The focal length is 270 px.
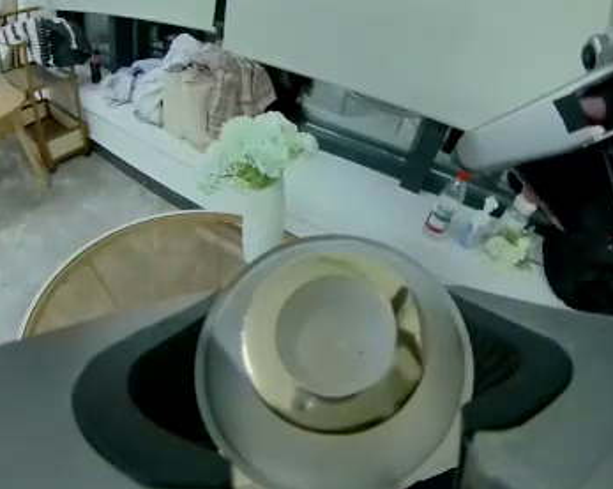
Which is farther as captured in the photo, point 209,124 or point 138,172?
point 138,172

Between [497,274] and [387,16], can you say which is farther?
[497,274]

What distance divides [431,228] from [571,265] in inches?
18.41

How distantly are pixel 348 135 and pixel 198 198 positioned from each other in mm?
678

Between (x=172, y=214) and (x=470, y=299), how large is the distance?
622 millimetres

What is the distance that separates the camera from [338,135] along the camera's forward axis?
3.293 feet

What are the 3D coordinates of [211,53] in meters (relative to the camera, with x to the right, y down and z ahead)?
(-0.341, -0.609, 0.719)

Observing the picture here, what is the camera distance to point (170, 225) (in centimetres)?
59.9

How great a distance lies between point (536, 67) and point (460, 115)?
0.257 m

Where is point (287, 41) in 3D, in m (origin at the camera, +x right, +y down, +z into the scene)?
(-0.079, -0.634, 0.686)

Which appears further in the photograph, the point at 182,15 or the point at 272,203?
the point at 182,15

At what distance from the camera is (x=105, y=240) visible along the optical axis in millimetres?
508

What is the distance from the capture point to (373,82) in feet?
2.187

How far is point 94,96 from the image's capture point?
1.013 meters

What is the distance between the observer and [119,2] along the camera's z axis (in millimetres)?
801

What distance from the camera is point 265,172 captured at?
32.3 cm

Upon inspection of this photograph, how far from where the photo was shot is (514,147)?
0.111 meters

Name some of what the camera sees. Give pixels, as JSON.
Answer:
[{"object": "gold-toned lid", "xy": [334, 353]}]
